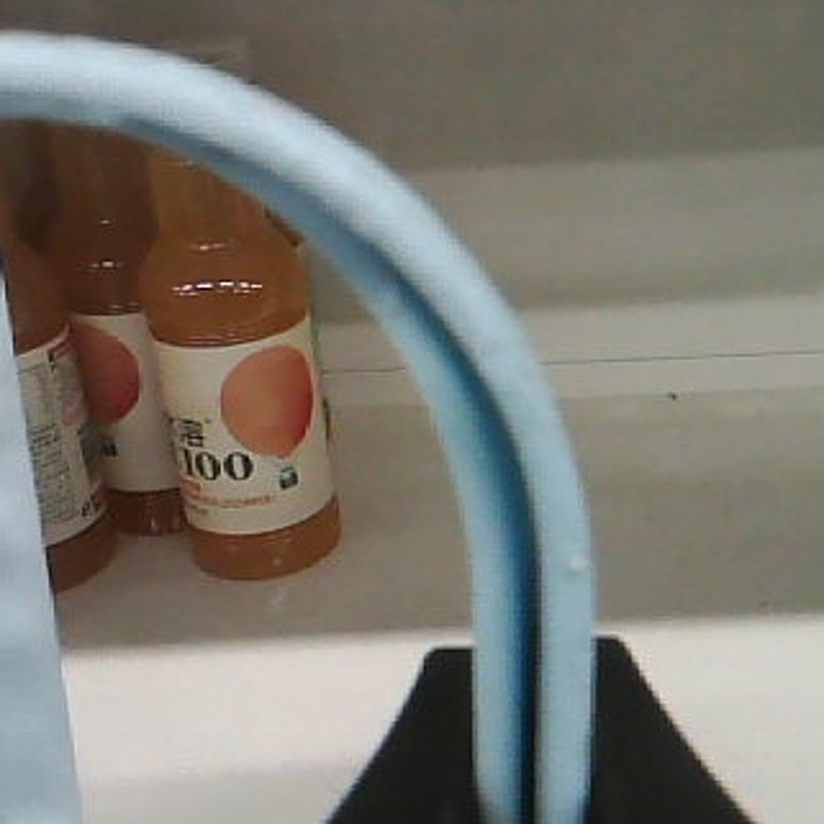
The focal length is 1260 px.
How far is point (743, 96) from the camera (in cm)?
60.3
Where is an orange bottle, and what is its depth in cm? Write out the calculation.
Pixel: (222, 283)
Opposite edges: (160, 371), (312, 350)
Size in pixels = sqrt((312 - 160)**2 + (371 - 350)**2) = 153 px
Physical size ~ 5.7 cm
Depth = focal length * physical size / size in pixels = 1260 * 5.7 / 153 = 46.9 cm
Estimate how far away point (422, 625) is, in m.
0.479
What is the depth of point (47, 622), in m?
0.245
